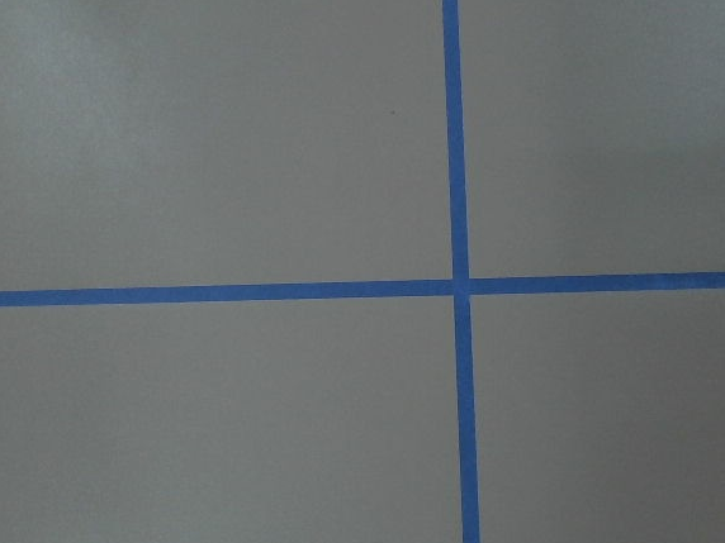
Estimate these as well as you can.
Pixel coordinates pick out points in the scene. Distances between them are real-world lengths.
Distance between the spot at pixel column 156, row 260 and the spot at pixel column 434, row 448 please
~0.219 m
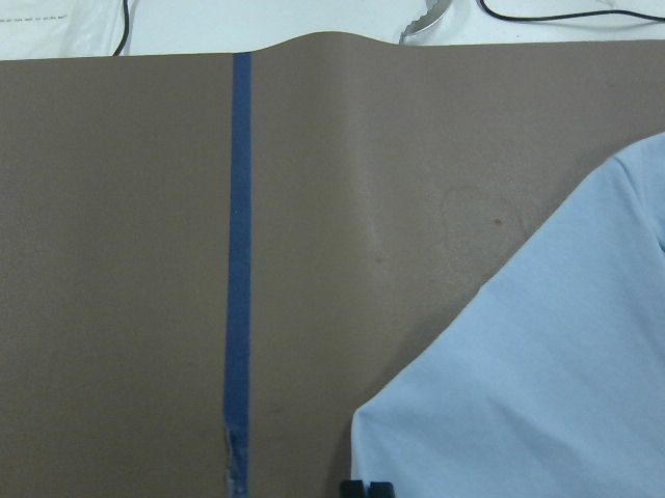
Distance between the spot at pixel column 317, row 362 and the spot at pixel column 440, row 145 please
~0.128 m
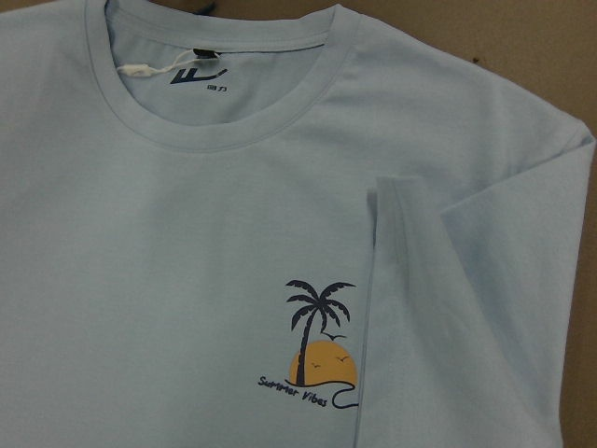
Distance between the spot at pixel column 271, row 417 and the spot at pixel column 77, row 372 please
~0.122 m
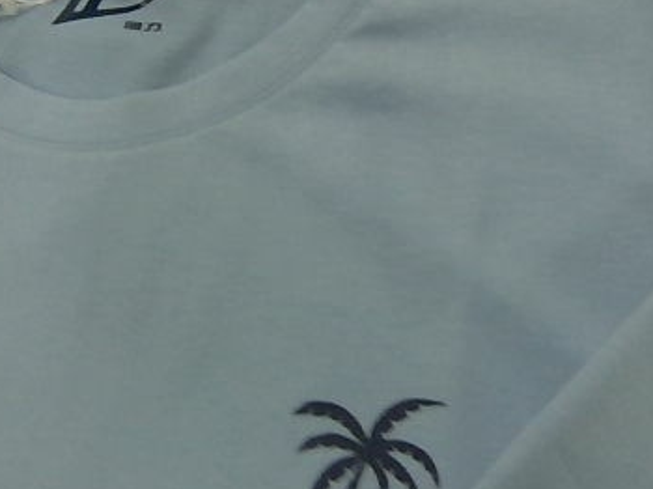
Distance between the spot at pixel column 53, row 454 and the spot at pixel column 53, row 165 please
~0.090 m
